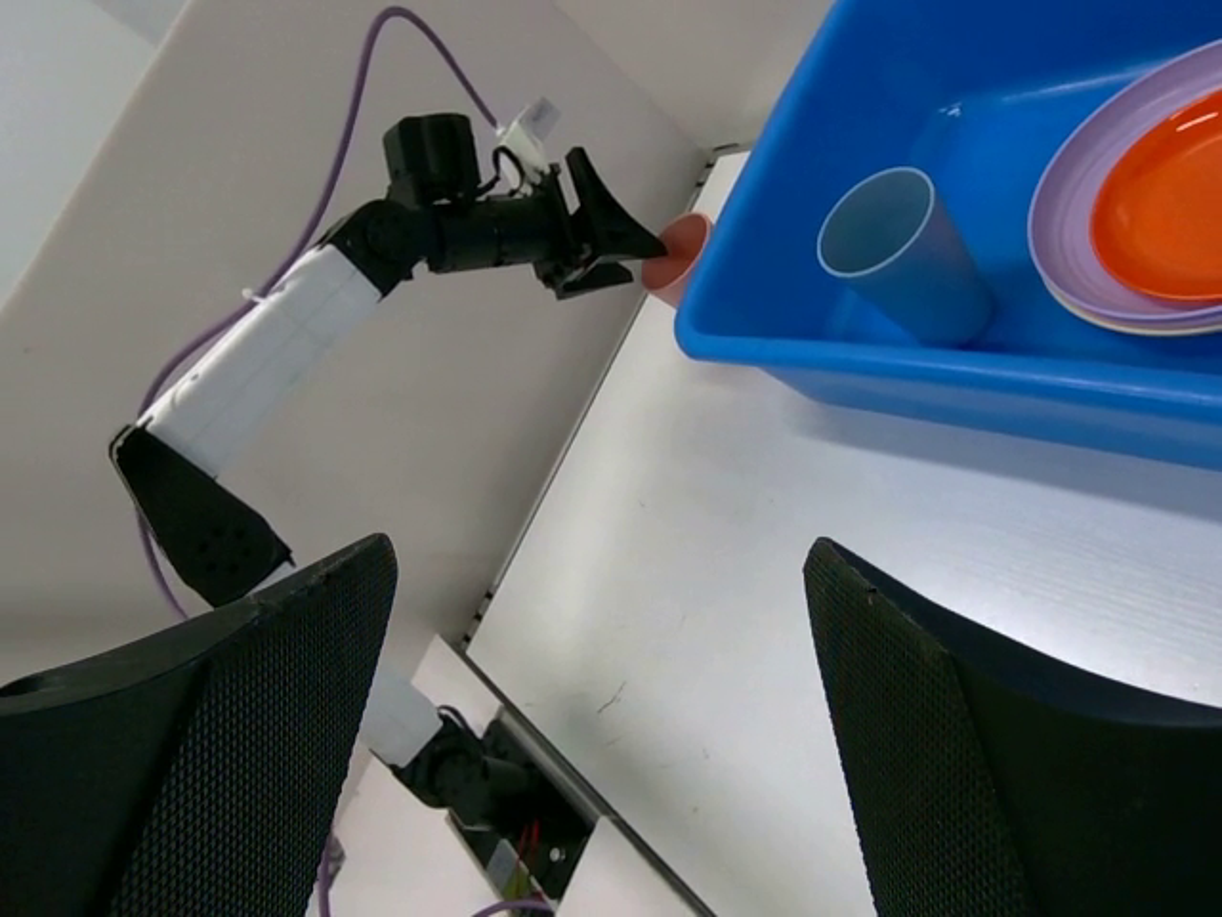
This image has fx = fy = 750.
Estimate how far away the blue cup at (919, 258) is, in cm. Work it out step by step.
Actual span ≈ 7.5 cm
Edges: (856, 291), (961, 237)
Span in the image = √((961 - 856)² + (291 - 237)²) = 118 px
Depth = focal length · actual span / span in the image = 750 · 7.5 / 118 = 47.7 cm
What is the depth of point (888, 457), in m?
0.577
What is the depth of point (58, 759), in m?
0.062
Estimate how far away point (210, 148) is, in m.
0.706
